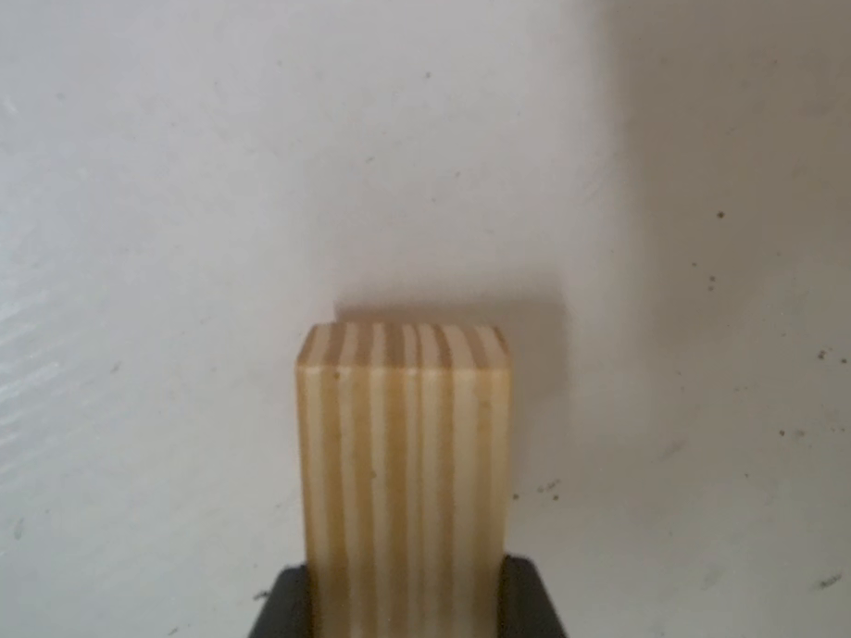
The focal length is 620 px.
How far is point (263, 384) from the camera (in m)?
0.115
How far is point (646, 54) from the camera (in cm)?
11.3
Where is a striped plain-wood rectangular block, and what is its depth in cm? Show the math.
Pixel: (405, 392)
Endpoints: (305, 526), (504, 529)
Size in pixels = √((504 - 305)² + (529 - 526)²) = 199 px
Physical size ≈ 2.9 cm
Distance = focal length × physical size / size in pixels = 620 × 2.9 / 199 = 9.0 cm
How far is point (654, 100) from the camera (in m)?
0.117
